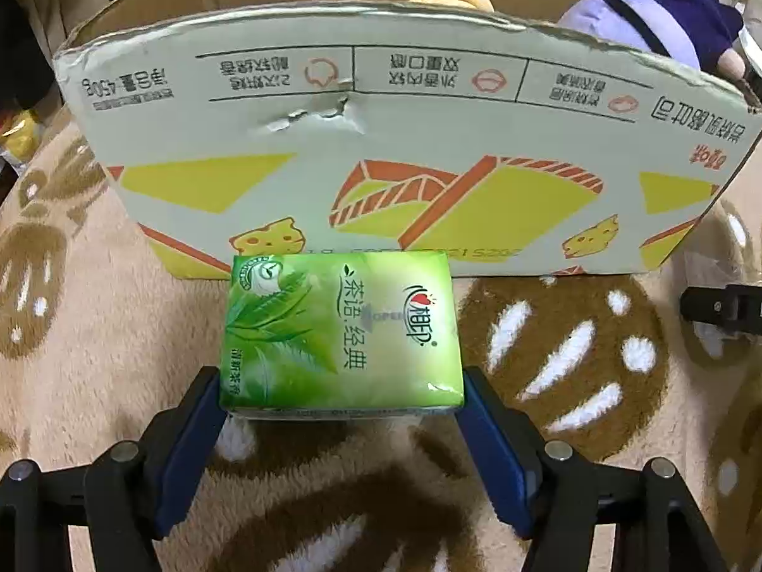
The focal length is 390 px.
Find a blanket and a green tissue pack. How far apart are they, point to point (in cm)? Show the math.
Blanket: pixel (331, 550), depth ≈ 11.1 cm
Green tissue pack: pixel (351, 333), depth ≈ 11.2 cm
Difference in the image plane ≈ 8.0 cm
Depth difference = 11.2 − 11.1 = 0.1 cm
Straight-line distance = √(difference in the image plane² + depth difference²) = √(8.0² + 0.1²) = 8.0 cm
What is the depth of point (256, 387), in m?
0.11
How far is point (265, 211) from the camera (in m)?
0.12
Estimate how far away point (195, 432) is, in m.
0.09
